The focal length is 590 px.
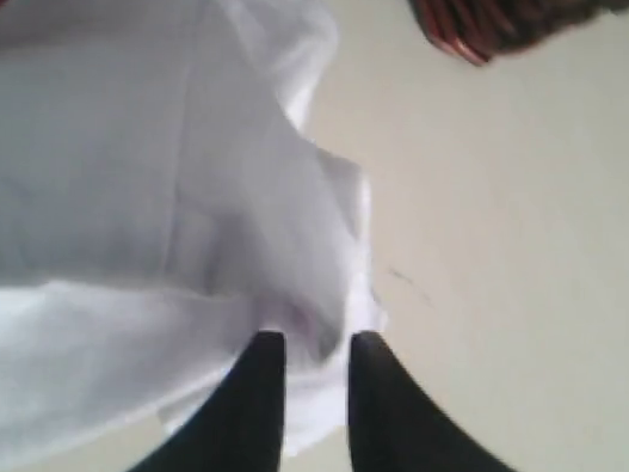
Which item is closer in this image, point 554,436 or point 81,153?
point 81,153

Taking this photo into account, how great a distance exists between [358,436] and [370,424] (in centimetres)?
1.3

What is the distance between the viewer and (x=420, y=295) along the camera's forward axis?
0.244m

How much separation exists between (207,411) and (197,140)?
13.3 centimetres

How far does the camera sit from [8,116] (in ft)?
0.576

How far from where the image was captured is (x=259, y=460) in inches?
3.09

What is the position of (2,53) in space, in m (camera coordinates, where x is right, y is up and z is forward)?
(-0.093, 0.055, 0.176)

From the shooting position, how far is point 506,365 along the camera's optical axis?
263mm

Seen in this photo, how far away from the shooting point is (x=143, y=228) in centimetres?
19.3

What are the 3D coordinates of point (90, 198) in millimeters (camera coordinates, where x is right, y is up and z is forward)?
(-71, 12, 186)

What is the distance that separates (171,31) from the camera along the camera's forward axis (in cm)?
20.3

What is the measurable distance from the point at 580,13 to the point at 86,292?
0.652 ft

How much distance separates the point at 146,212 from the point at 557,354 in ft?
0.653

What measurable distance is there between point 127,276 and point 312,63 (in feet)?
0.350

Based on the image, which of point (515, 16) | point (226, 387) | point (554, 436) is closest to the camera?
point (226, 387)

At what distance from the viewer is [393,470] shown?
0.072 meters

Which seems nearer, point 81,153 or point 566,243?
point 81,153

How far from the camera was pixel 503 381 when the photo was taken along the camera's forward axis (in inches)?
10.30

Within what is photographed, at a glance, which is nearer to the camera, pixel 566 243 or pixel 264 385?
pixel 264 385

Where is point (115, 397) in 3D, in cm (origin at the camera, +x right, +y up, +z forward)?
(-6.2, -5.0, 18.5)

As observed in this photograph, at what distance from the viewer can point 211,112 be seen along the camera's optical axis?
207mm

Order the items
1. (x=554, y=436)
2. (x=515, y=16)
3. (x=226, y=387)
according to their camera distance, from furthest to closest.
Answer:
(x=554, y=436), (x=515, y=16), (x=226, y=387)

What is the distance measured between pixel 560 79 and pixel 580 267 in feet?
0.309
